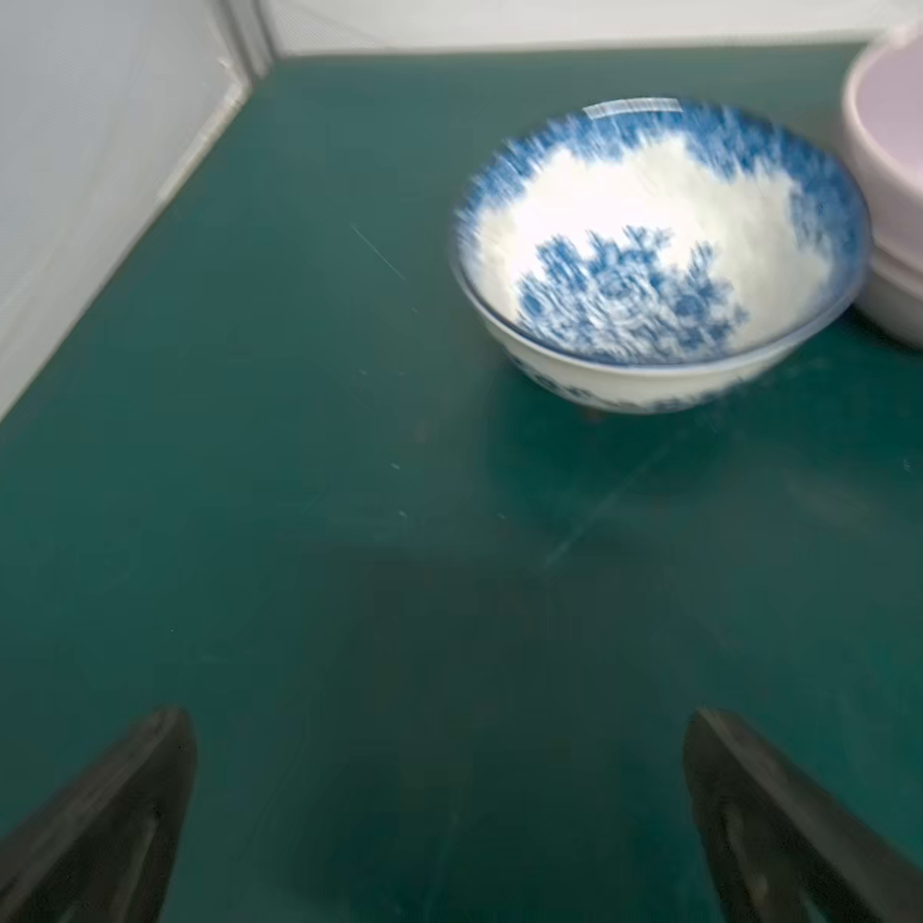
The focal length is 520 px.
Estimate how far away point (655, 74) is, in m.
0.305
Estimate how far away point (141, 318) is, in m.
0.266
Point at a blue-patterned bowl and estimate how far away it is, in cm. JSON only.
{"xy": [661, 232], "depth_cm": 20.5}
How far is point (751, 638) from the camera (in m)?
0.142
